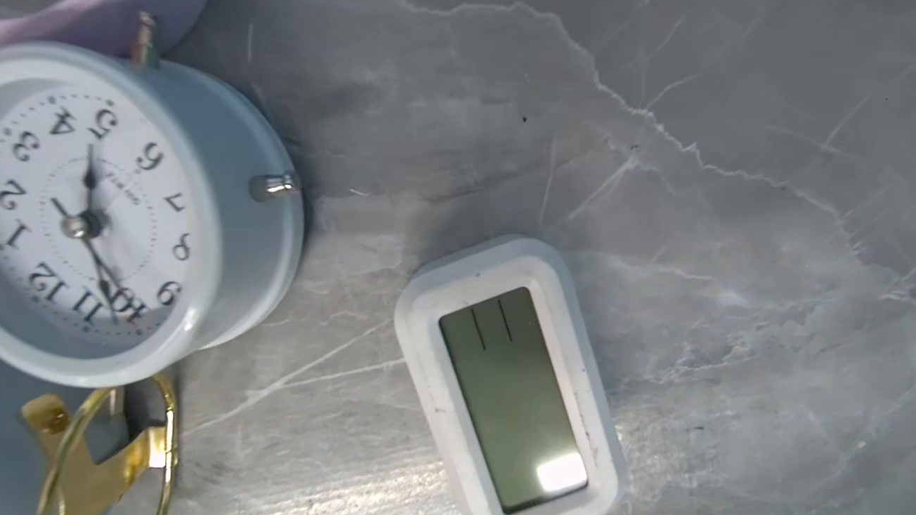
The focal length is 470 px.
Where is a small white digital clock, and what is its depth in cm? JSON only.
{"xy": [510, 393], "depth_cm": 14.5}
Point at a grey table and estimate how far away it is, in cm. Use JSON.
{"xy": [843, 163], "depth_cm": 16.3}
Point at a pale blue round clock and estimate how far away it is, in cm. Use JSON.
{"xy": [106, 214], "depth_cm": 12.6}
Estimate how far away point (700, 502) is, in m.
0.183
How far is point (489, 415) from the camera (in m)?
0.146
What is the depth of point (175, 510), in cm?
18.1
